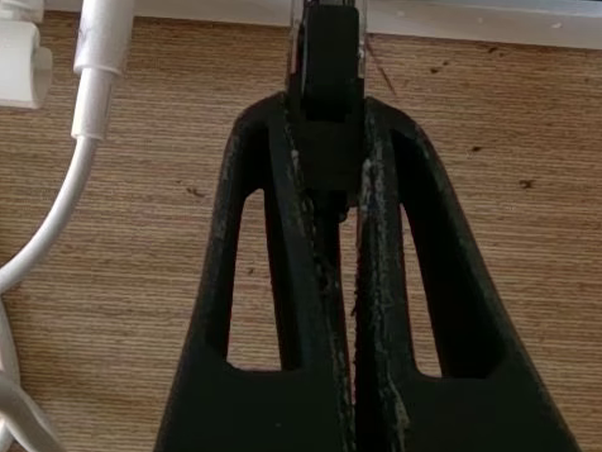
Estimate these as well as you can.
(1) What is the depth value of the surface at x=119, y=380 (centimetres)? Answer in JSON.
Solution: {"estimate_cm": 13.7}
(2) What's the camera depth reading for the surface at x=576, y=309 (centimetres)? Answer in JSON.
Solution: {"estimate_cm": 14.5}
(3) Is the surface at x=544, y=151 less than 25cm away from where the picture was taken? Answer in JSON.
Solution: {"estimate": true}
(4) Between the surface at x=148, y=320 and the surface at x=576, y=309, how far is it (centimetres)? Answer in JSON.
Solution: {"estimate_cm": 7.3}
